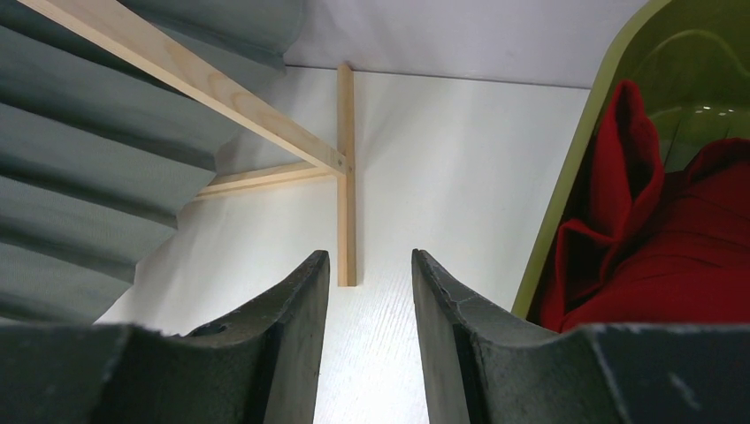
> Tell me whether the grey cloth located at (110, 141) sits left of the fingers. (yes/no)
Yes.
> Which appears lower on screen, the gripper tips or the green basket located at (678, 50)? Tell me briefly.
In the picture, the gripper tips appear lower than the green basket located at (678, 50).
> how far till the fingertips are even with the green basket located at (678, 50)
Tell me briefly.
Estimated 158 mm.
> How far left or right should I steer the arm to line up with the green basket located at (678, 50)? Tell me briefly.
Close to 202 mm right.
